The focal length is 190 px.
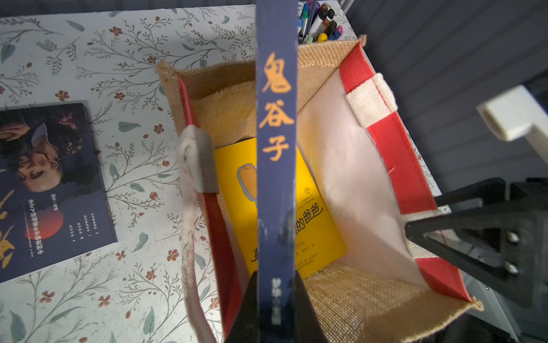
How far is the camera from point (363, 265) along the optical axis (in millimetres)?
248

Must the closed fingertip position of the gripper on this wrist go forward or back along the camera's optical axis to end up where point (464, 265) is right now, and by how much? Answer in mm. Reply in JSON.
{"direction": "forward", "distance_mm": 51}

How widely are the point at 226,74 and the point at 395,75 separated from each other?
0.601m

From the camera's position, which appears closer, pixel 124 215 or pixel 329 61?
pixel 329 61

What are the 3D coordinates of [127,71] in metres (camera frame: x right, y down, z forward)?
(-0.261, -0.166, 0.343)

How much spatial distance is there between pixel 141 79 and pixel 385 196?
42.6 cm

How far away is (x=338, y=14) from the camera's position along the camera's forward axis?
583mm

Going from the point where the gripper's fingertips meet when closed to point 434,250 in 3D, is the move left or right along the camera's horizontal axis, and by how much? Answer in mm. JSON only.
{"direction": "right", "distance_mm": 135}

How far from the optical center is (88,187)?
27.6cm

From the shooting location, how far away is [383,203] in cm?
20.2

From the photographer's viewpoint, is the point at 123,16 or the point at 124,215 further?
the point at 123,16

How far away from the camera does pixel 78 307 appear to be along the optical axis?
25.2cm

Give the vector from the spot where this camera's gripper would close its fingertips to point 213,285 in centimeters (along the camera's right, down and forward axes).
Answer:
(-9.7, 12.1, 21.2)

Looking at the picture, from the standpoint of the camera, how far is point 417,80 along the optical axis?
20.04 inches

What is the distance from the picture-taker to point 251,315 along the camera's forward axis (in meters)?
0.067

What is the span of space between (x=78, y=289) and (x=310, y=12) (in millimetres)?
525

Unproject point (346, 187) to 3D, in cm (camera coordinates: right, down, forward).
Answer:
(9.0, 1.9, 23.5)

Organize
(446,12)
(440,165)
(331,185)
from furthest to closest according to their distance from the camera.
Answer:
1. (440,165)
2. (446,12)
3. (331,185)

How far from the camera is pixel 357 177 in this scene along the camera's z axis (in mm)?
219

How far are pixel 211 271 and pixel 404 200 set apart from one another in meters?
0.287

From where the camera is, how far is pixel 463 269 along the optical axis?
0.482 feet

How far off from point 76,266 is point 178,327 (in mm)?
161

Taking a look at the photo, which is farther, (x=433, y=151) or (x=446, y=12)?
(x=433, y=151)

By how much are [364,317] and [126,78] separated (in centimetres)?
46.9

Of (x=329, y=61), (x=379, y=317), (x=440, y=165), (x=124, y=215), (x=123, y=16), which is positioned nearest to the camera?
(x=379, y=317)

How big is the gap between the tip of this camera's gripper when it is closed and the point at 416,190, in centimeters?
15.7

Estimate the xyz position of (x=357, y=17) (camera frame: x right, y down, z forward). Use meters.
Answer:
(0.257, -0.442, 0.588)
